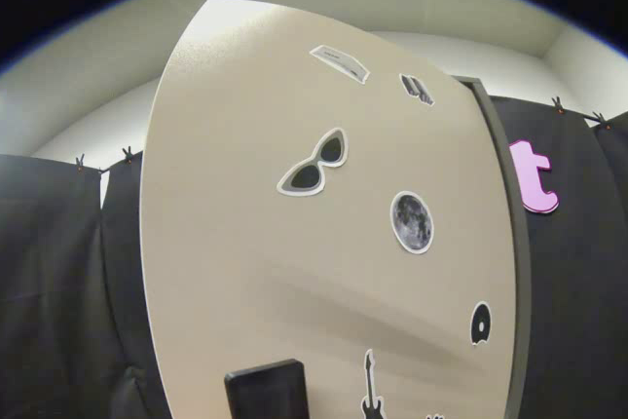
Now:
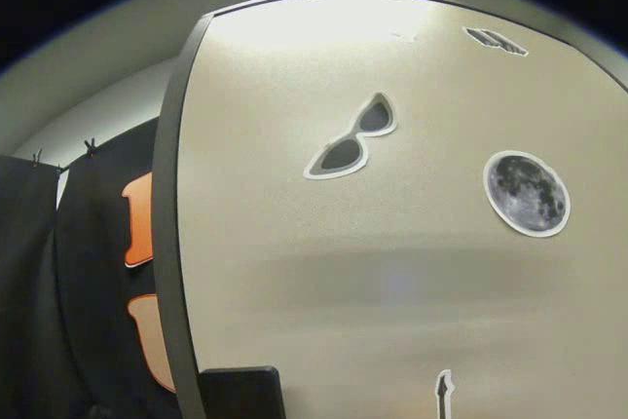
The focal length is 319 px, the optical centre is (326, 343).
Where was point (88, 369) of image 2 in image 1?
[127, 338]
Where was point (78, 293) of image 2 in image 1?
[121, 275]
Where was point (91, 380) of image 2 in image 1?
[129, 347]
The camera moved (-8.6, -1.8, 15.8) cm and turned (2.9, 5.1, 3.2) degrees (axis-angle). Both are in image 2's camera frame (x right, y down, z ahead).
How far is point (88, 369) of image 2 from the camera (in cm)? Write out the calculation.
In image 1: (127, 338)
Lens distortion: too large to triangulate
Depth by eye ≈ 69.3 cm
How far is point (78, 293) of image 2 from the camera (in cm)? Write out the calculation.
In image 1: (121, 275)
Lens distortion: too large to triangulate
Depth by eye ≈ 68.5 cm
